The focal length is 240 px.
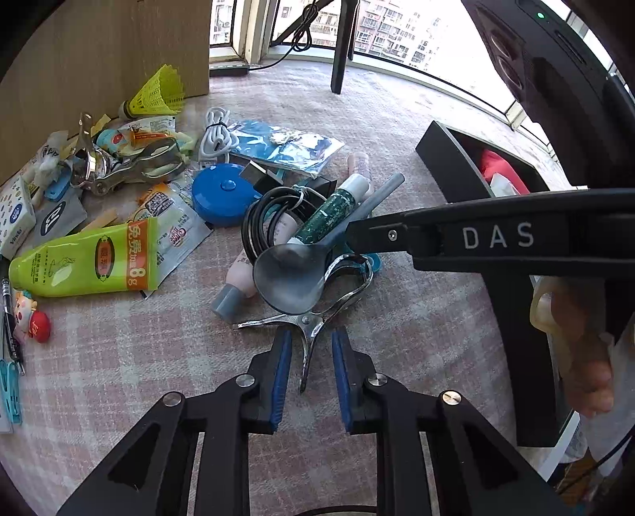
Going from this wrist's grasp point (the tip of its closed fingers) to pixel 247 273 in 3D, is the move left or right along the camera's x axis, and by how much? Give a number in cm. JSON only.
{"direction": "left", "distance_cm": 3.4}

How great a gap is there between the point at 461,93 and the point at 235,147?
671mm

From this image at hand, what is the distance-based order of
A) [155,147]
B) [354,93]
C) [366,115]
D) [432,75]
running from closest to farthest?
1. [155,147]
2. [366,115]
3. [354,93]
4. [432,75]

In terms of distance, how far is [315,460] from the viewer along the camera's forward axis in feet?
0.346

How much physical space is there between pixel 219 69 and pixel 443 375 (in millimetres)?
419

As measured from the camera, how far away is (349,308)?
14.7 centimetres

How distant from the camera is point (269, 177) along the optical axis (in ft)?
0.450

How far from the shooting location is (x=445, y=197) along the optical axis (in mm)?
217

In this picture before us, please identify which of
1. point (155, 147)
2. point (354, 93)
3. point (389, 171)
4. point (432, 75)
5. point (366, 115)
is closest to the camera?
point (155, 147)

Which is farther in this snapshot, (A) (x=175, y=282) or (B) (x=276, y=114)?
(B) (x=276, y=114)

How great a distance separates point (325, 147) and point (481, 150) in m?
0.231

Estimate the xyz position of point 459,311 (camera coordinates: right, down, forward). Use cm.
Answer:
(11.4, 3.3, 16.5)

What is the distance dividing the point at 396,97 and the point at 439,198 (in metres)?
0.234

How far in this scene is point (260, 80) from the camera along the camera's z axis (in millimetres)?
247

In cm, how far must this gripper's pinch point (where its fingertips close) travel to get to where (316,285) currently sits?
3.1

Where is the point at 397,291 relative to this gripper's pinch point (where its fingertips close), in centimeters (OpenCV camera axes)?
(5.7, -2.0, 2.9)

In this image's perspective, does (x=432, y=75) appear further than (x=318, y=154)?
Yes

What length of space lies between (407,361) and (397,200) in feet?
0.432

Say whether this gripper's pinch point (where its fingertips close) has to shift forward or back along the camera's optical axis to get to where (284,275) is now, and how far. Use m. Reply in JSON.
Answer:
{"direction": "back", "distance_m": 0.018}

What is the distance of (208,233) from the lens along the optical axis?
0.146 m

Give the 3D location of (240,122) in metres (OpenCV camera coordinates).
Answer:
(-0.070, -0.139, 0.194)

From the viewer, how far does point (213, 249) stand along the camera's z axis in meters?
0.143

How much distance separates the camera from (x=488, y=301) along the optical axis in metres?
0.178

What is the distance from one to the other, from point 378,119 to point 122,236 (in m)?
0.294

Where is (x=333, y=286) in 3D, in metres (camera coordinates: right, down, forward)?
(0.012, 0.011, 0.150)

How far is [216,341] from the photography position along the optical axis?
0.122 meters
